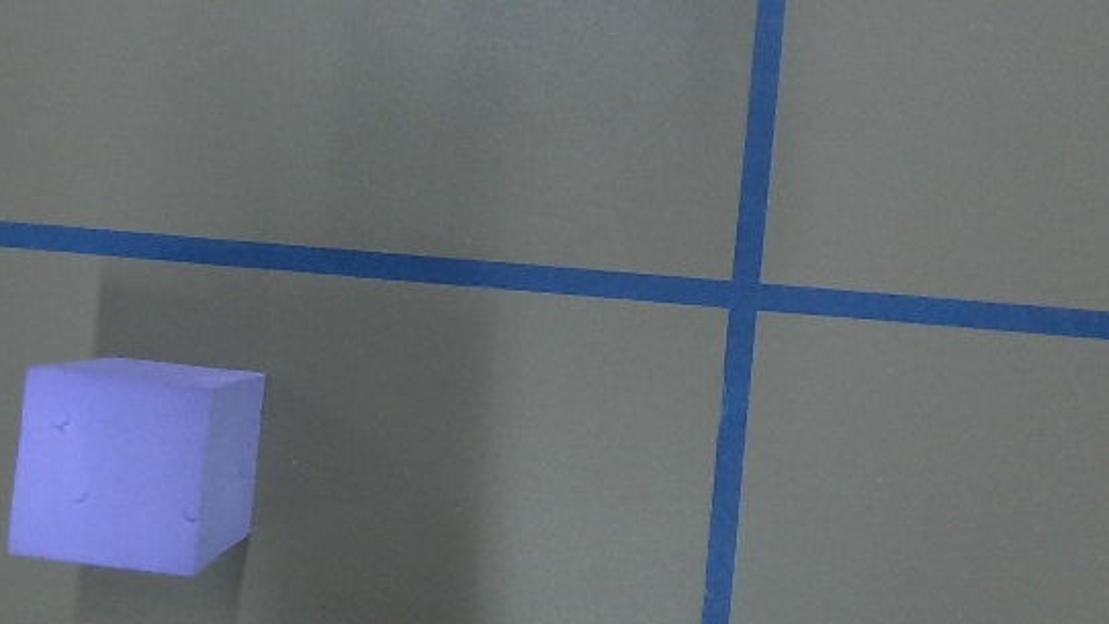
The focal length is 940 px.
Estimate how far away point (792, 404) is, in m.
0.347
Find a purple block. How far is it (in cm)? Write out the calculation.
Location: (138, 449)
Edge pixels: (19, 452), (253, 477)
Span in the image = sqrt((253 - 19)**2 + (477 - 452)**2) = 235 px
Real span ~ 8.0 cm
Distance from the camera = focal length * real span / span in the image = 940 * 8.0 / 235 = 32.0 cm
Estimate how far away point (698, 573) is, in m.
0.348
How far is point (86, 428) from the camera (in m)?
0.301
